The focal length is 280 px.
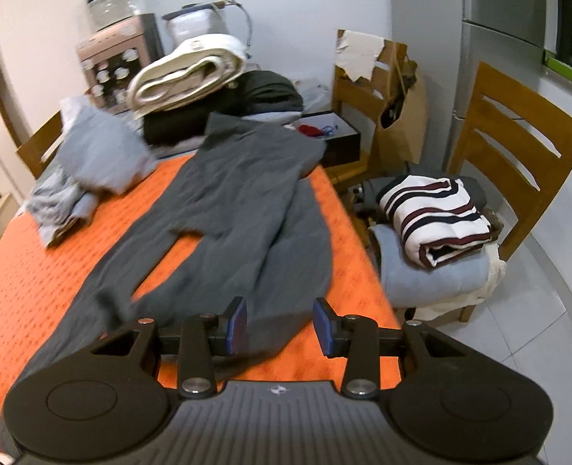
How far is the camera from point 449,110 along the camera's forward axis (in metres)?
0.884

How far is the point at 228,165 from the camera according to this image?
1.459ft

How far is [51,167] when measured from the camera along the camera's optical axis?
65.9 cm

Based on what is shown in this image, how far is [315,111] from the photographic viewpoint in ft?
3.648

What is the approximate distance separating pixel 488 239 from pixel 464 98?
2.096 feet

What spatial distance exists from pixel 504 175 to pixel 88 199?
1.011 m

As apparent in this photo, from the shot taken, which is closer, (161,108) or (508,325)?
(161,108)

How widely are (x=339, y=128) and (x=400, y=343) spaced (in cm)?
113.2

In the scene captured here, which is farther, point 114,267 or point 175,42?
point 175,42

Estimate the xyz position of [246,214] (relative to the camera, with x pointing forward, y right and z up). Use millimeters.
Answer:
(344, -49, 22)

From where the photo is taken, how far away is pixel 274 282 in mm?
275

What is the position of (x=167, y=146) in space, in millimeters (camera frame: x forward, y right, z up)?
(509, -236, 173)

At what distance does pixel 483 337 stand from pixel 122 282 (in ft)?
4.104

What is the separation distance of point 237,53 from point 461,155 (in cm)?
75.1

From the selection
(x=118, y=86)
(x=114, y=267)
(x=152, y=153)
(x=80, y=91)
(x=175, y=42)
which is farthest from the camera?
(x=80, y=91)

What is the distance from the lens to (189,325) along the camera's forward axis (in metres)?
0.086

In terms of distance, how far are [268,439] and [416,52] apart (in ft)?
4.334

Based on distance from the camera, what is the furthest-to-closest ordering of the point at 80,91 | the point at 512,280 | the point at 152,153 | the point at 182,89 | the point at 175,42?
the point at 512,280
the point at 80,91
the point at 175,42
the point at 152,153
the point at 182,89

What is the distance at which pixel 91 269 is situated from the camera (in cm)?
33.6

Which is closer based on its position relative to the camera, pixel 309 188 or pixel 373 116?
pixel 309 188

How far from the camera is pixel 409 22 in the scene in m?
0.856

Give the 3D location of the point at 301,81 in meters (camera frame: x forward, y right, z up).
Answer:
(1.116, 0.072, 0.667)

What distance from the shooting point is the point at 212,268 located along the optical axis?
0.952ft
